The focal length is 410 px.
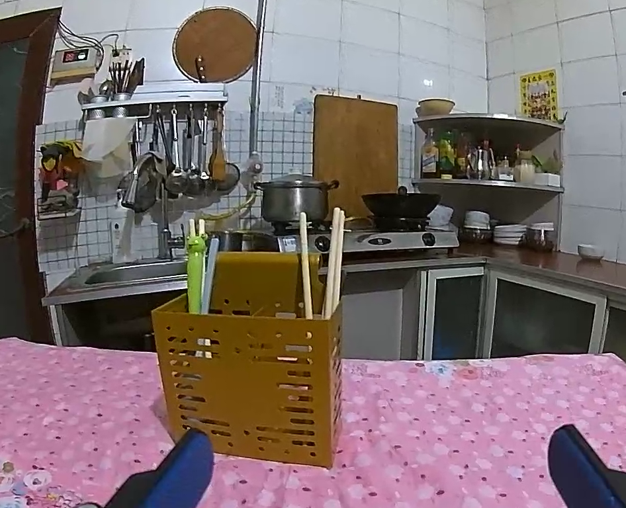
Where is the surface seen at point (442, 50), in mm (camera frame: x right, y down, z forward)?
(654, -1141, 1963)

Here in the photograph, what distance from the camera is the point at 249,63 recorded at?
1.599 m

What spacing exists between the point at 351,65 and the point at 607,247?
4.748 feet

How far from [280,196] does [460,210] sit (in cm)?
105.5

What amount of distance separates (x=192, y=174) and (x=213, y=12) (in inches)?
29.40

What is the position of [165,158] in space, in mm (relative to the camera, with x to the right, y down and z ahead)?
(-572, -374, 1467)

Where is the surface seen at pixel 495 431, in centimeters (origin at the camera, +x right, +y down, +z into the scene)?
(17.2, 16.8, 33.4)

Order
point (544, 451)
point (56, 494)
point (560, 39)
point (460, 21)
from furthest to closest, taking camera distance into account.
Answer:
point (460, 21) > point (560, 39) > point (544, 451) > point (56, 494)

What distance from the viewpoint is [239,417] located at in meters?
0.314

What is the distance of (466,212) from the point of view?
1991 mm

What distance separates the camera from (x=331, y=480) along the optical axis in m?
0.284

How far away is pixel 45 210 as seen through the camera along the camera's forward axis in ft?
4.139

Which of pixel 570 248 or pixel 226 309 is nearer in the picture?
pixel 226 309

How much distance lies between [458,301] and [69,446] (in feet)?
4.548

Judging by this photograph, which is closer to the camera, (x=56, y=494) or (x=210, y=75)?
(x=56, y=494)

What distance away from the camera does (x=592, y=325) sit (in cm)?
102.4

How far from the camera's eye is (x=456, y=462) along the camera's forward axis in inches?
11.51

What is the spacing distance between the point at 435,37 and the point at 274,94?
980 mm

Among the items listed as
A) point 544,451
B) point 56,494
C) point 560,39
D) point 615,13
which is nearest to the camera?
point 56,494

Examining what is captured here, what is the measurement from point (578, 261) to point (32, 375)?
1747 mm

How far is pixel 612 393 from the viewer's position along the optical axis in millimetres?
369

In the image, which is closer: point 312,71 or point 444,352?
point 444,352

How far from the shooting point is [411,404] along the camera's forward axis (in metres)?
0.398
